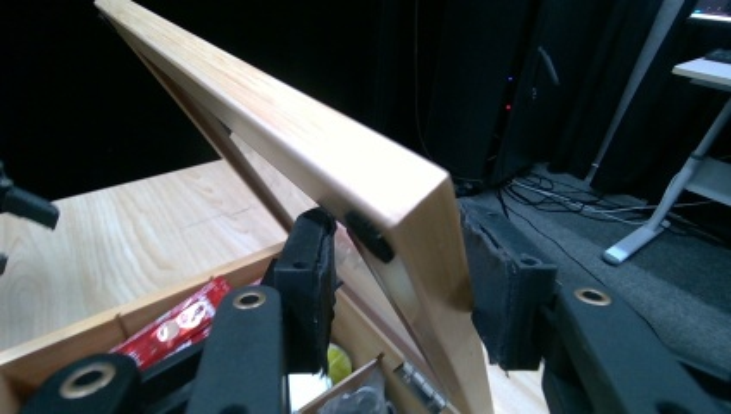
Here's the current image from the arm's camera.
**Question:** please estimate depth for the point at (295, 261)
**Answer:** 0.07 meters.

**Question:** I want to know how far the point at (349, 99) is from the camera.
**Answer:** 1.51 meters.

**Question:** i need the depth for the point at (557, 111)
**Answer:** 1.84 meters.

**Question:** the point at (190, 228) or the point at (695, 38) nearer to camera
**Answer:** The point at (190, 228).

